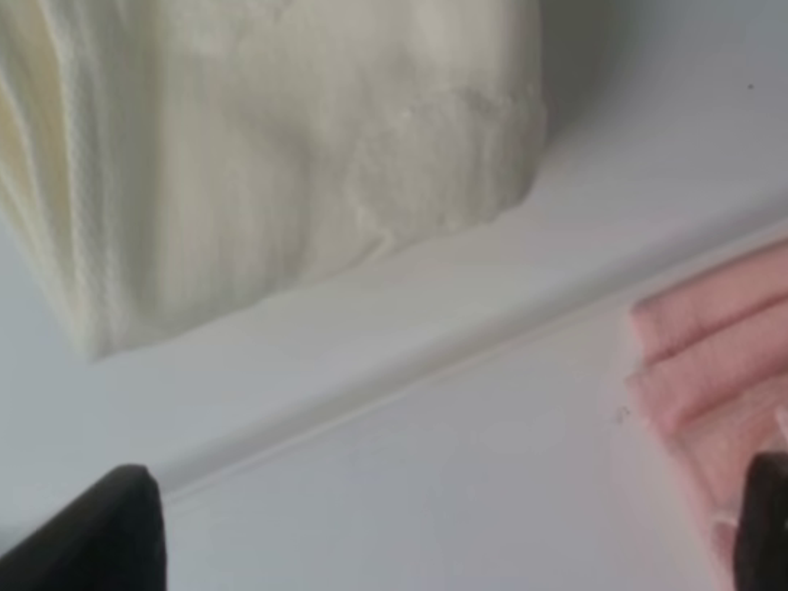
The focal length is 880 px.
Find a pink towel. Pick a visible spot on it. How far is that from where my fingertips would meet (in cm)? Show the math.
Where the fingertips would meet: pixel (438, 494), depth ≈ 12.4 cm
Pink towel: pixel (730, 293), depth ≈ 23.0 cm
Forward = object depth − fingertip depth = 23.0 − 12.4 = 10.6 cm
Right of the fingertips ≈ 7.9 cm
Down from the fingertips ≈ -2.7 cm
Straight-line distance = √(forward² + right² + down²) = √(10.6² + 7.9² + (-2.7)²) = 13.5 cm
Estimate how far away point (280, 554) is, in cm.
24.1
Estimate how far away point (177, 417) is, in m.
0.233
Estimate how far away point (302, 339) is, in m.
0.230
